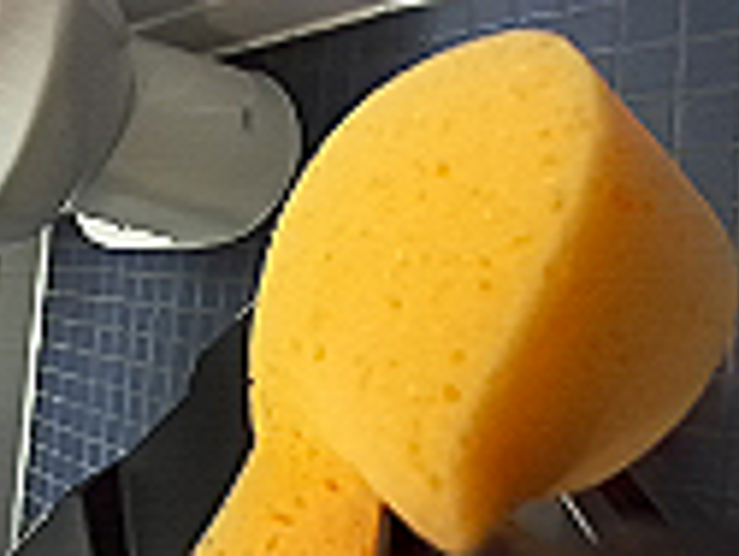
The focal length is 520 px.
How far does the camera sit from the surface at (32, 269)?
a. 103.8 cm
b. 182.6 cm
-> a
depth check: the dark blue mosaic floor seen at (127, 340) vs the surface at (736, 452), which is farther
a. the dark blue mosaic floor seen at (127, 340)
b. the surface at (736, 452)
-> a
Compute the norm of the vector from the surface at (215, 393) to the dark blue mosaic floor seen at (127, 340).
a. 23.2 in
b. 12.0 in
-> a
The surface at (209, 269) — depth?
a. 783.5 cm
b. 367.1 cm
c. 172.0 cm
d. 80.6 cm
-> d
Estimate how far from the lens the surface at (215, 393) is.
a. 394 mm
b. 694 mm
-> a
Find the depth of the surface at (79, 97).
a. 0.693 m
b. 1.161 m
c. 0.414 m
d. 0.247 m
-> c
